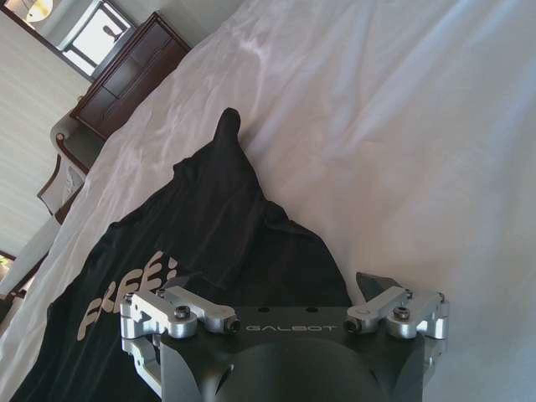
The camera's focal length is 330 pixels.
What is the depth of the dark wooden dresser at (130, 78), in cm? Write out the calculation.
Real size: about 109.1 cm
Edges: (89, 127), (172, 30)
Size in pixels = sqrt((172 - 89)^2 + (127 - 30)^2) = 128 px
Distance = focal length * real size / size in pixels = 330 * 109.1 / 128 = 281.3 cm
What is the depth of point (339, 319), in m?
0.128
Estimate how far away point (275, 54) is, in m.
0.548
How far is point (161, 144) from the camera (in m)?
0.751
